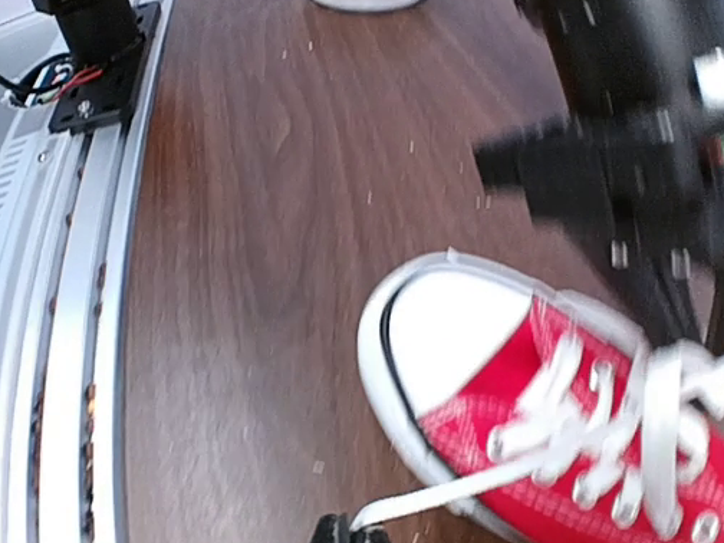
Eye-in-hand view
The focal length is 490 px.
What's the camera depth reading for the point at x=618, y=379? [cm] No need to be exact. roughly 15 centimeters
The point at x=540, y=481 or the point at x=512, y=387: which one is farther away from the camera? the point at x=512, y=387
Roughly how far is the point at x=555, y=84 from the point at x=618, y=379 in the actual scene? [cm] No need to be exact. roughly 25 centimeters
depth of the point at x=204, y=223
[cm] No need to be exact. roughly 25 centimeters
